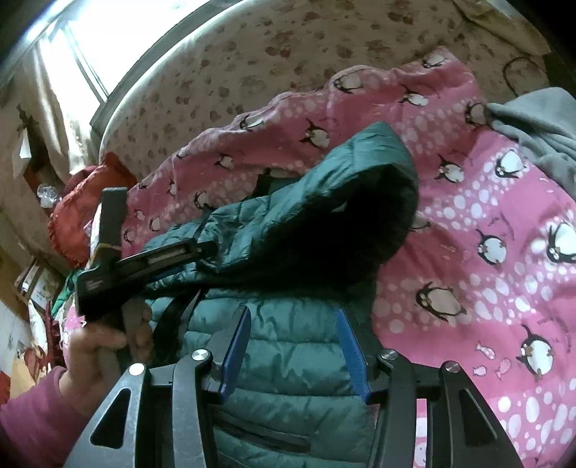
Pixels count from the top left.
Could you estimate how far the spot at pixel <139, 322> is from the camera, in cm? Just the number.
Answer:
16.8
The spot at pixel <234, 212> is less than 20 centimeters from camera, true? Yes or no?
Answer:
no
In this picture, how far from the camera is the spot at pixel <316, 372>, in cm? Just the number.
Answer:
14.9
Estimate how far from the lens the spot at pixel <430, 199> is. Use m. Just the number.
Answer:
0.271
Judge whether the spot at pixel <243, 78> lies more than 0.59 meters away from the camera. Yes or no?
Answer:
no
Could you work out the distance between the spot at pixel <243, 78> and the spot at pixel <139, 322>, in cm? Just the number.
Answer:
45.3
